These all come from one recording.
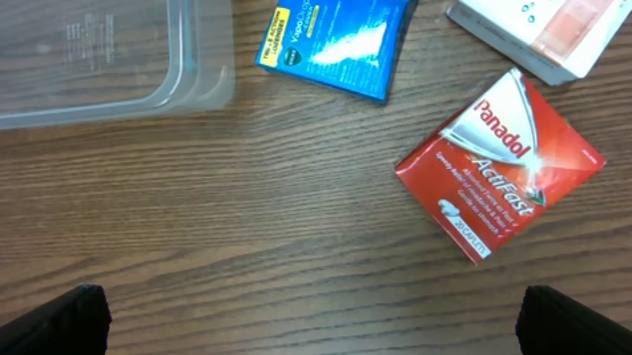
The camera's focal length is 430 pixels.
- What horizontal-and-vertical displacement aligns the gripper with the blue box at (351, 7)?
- right by 0.9 in, then up by 1.7 in
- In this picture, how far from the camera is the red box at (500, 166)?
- approx. 9.2 in
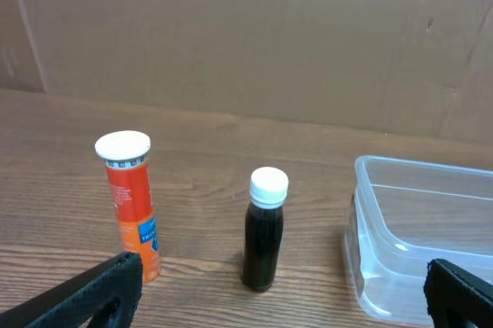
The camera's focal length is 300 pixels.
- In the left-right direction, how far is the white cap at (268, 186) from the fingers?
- left by 0.4 in
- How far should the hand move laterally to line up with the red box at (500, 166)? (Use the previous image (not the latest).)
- right by 4.1 in
